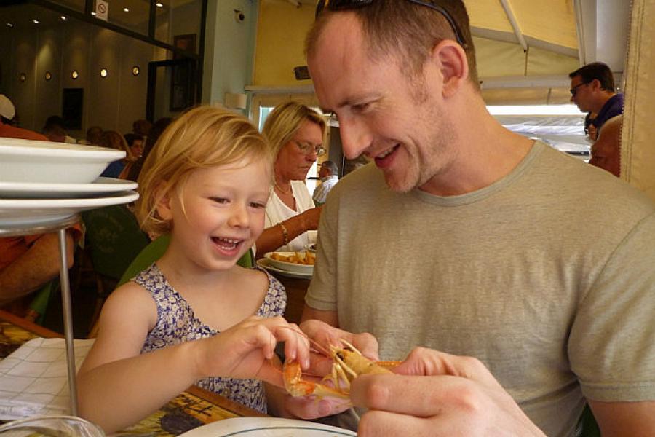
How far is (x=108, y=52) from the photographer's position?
8.56m

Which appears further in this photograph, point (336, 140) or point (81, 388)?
point (336, 140)

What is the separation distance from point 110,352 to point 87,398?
20 cm

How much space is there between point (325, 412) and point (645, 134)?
81 centimetres

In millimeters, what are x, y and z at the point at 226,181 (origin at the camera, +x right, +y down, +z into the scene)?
(-249, -91, 1292)

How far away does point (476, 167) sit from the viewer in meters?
1.18

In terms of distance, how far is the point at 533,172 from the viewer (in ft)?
3.71

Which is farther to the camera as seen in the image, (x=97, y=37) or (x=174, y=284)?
(x=97, y=37)

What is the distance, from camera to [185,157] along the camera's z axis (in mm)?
1314

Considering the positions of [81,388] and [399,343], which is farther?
[399,343]

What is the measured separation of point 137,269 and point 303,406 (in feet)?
2.54

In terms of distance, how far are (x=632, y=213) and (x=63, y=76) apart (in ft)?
30.7

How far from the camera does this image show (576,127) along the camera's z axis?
27.6ft

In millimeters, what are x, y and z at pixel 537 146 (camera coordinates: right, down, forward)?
(474, -162, 1182)

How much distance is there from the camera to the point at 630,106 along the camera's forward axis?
1.03 meters

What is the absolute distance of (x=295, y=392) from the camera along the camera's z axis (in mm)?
755

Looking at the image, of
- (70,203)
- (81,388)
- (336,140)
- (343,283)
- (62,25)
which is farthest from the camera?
(336,140)

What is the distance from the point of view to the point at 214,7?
29.4 ft

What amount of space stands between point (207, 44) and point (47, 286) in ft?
25.8

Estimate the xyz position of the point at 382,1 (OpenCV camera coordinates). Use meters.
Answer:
(0.12, -0.47, 1.14)

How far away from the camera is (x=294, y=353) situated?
2.77 ft

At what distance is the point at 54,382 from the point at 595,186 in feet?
3.50

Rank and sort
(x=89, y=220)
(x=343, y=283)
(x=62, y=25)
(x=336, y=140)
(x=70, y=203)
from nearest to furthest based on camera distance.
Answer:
(x=70, y=203), (x=343, y=283), (x=89, y=220), (x=62, y=25), (x=336, y=140)
